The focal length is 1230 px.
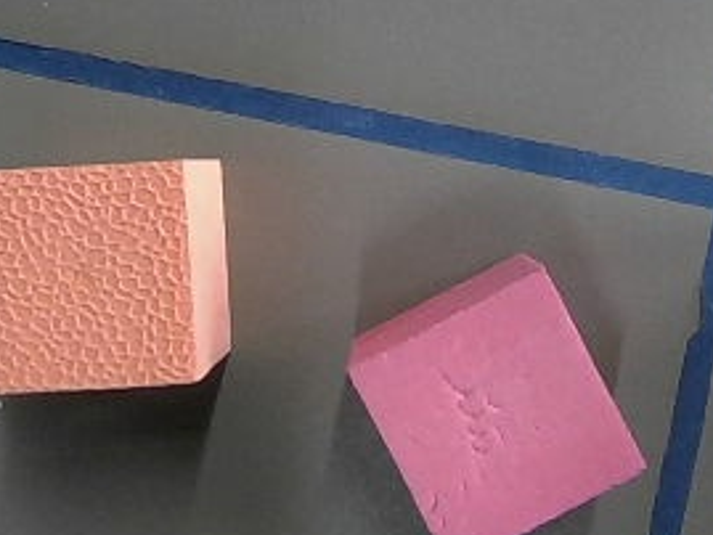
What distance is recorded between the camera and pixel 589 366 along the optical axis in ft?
1.08

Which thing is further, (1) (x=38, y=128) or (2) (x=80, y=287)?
(1) (x=38, y=128)

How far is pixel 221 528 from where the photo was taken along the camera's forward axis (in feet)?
1.30

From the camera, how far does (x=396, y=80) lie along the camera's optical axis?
0.38 m

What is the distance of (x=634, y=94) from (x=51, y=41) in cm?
18.3

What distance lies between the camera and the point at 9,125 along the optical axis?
0.39 metres

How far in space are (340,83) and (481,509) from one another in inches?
5.40

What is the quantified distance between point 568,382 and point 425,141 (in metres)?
0.09

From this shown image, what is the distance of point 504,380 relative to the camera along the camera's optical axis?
1.080 feet

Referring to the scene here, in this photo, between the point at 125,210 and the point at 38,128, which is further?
the point at 38,128

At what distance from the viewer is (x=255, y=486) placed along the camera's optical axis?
15.50 inches

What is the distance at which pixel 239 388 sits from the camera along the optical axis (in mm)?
391

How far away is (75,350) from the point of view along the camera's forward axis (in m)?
0.33

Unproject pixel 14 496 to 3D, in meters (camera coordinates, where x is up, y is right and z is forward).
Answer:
(-0.073, -0.109, 0.397)

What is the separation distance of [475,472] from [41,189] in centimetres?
13.8

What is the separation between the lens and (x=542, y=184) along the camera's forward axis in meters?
0.38

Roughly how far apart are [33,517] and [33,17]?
0.16 metres

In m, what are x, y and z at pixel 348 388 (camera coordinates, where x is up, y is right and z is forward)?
(-0.038, -0.002, 0.390)

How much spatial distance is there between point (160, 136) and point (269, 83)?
0.04 metres

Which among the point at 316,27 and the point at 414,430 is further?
the point at 316,27

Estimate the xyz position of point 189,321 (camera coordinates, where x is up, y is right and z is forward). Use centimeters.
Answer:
(-1.4, -4.4, 32.8)
